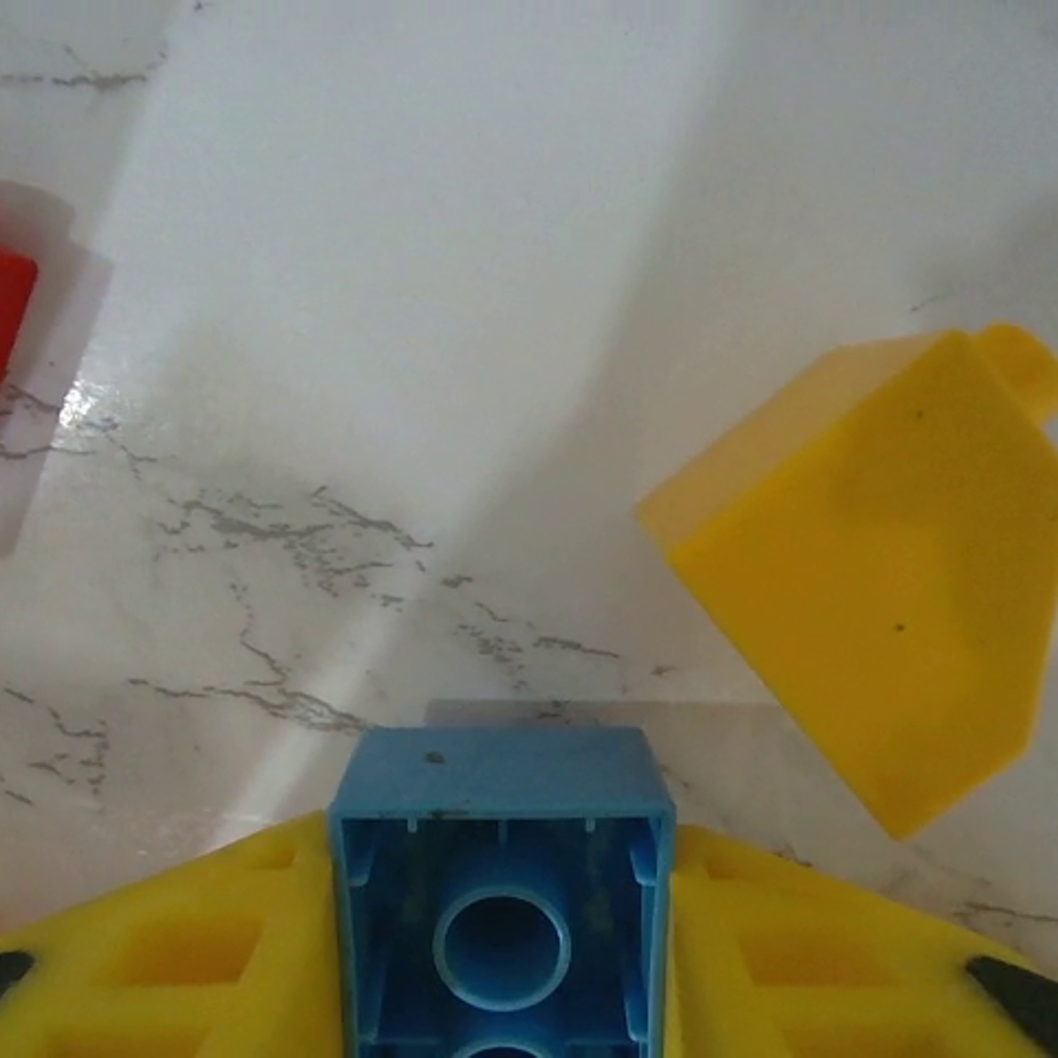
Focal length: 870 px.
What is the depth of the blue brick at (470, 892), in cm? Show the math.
True span: about 3.0 cm
Edges: (338, 892), (666, 892)
Span in pixels = 666 - 338 = 328 px
Distance = focal length * true span / span in pixels = 870 * 3.0 / 328 = 8.0 cm
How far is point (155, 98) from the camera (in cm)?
9.6
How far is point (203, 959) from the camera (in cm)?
7.1
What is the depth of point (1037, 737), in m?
0.101
